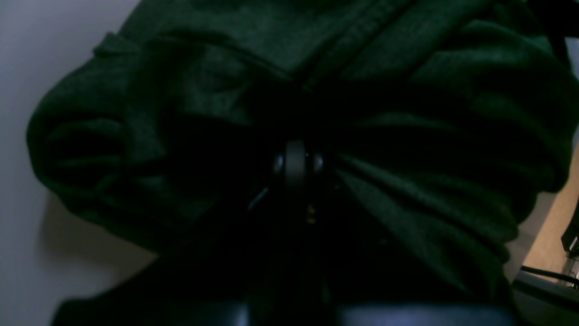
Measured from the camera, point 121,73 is 3.6 in away.
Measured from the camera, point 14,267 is 3.8 in away.
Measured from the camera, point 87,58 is 3.7 in away.
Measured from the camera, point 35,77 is 3.6 in away.
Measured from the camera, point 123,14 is 3.8 in away.
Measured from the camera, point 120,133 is 3.6 in away.
